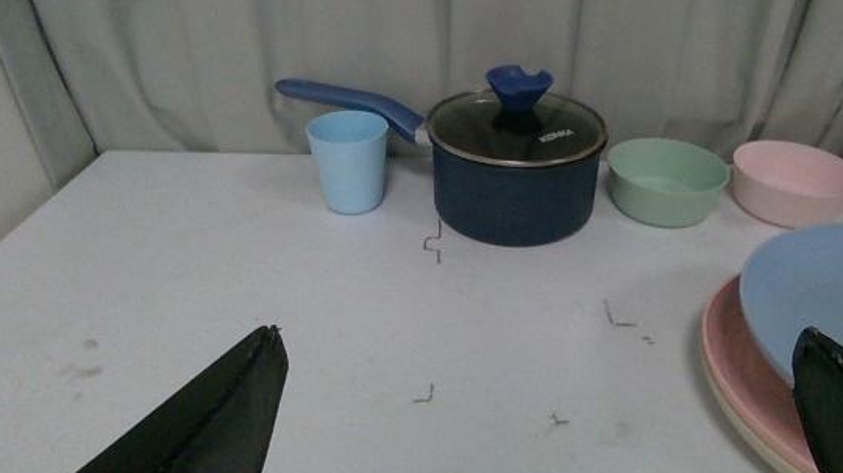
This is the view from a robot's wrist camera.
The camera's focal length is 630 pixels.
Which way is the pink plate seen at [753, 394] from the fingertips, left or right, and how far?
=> Around 17.7 cm right.
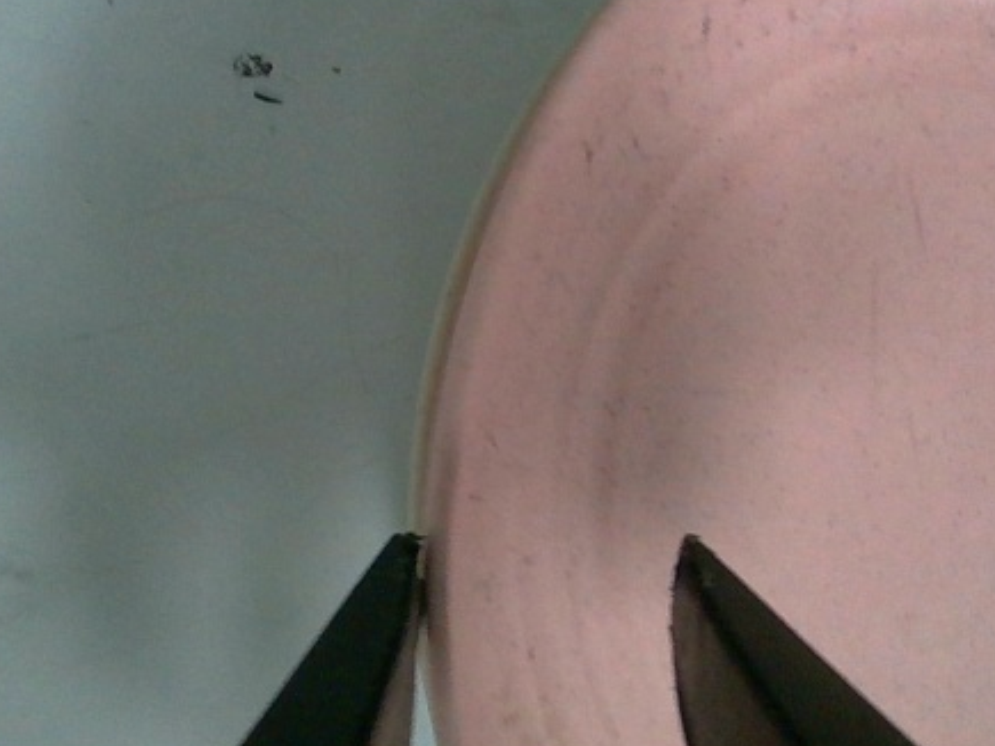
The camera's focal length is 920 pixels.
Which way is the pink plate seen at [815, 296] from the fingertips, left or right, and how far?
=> Around 5.3 cm right.
